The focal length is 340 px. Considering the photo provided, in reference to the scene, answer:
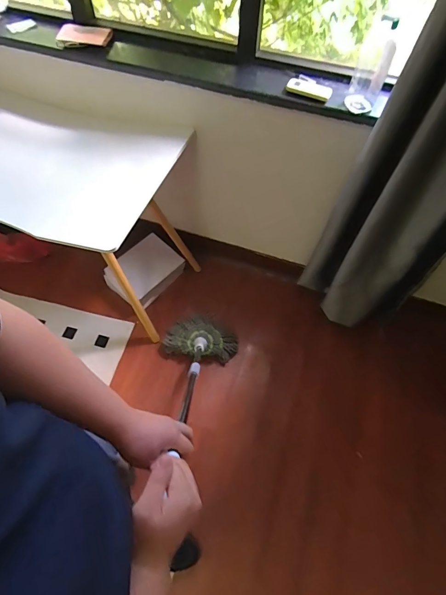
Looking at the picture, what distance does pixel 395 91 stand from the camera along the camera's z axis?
827mm

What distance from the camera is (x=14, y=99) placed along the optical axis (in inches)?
51.45

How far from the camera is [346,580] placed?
3.626 feet

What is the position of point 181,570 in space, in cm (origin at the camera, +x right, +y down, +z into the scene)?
(-13.3, 88.0, 110.9)

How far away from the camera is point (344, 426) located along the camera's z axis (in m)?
1.357

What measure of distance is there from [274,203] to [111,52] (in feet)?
2.452

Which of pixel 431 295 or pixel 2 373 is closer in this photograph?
pixel 2 373

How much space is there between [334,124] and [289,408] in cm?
105.6

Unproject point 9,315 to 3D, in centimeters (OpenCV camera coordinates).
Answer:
(-23.4, 2.0, 37.7)

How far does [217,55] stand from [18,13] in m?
0.677

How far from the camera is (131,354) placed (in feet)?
4.984

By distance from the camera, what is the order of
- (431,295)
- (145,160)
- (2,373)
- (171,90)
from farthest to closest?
(431,295), (145,160), (171,90), (2,373)

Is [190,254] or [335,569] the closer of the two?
[335,569]

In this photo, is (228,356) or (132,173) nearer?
(132,173)

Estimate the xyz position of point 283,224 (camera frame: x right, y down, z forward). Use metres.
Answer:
(0.252, -0.308, 1.446)

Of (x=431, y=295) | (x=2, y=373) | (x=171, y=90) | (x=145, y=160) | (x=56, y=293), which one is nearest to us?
(x=2, y=373)

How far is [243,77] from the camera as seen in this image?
106.7 cm

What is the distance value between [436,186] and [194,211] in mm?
909

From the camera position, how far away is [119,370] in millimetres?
1504

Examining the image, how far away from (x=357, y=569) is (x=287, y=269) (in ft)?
3.695

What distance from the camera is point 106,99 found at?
117.9 centimetres

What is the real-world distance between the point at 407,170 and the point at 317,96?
32.4cm

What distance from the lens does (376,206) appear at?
1.067 metres
